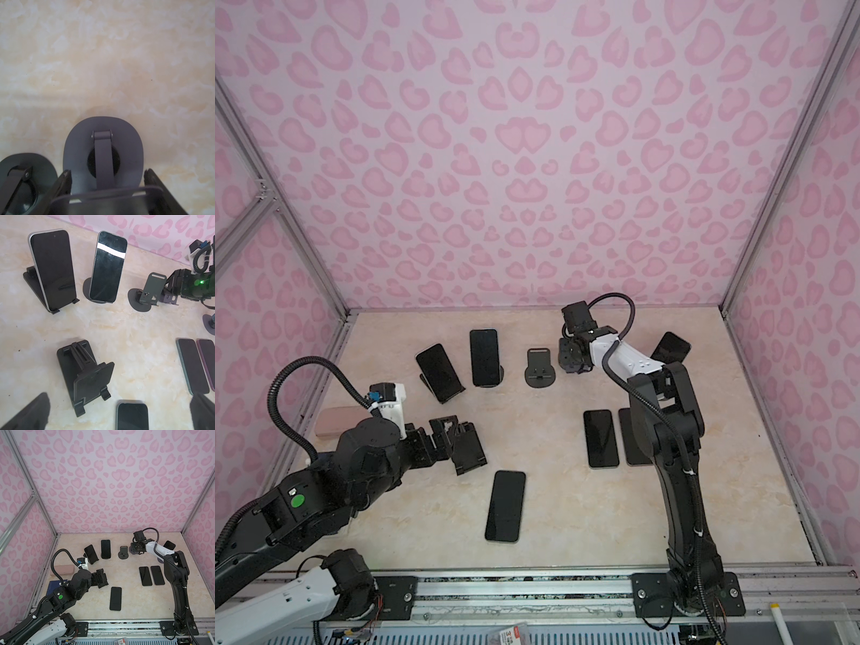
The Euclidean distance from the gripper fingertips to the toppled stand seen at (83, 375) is 0.138 metres.
